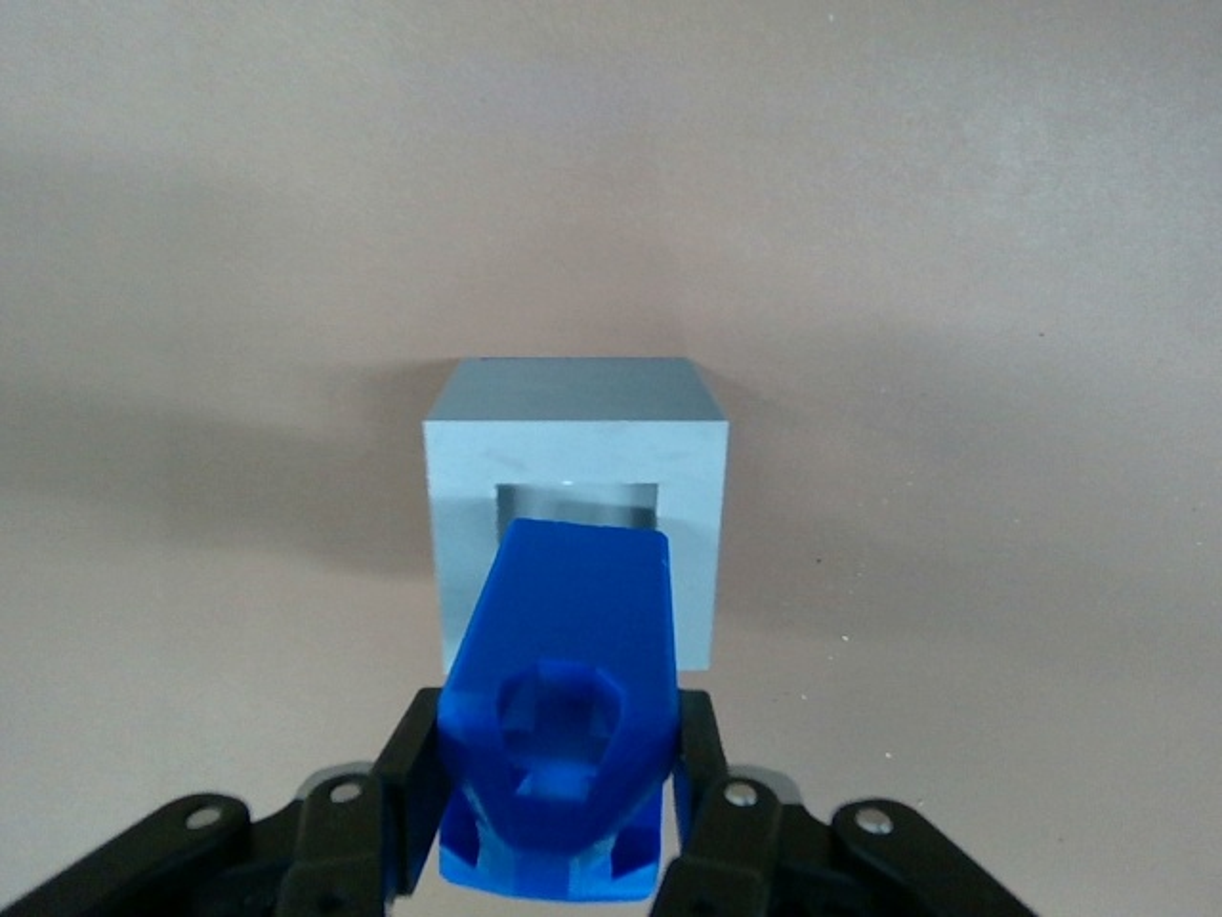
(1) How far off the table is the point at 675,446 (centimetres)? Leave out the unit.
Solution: 7.8
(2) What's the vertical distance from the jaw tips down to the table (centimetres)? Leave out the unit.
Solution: 15.9
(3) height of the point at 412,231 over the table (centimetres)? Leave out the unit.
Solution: 0.0
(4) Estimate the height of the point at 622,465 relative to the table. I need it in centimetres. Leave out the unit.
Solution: 7.8
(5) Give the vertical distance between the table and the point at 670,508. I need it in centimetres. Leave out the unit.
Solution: 7.8
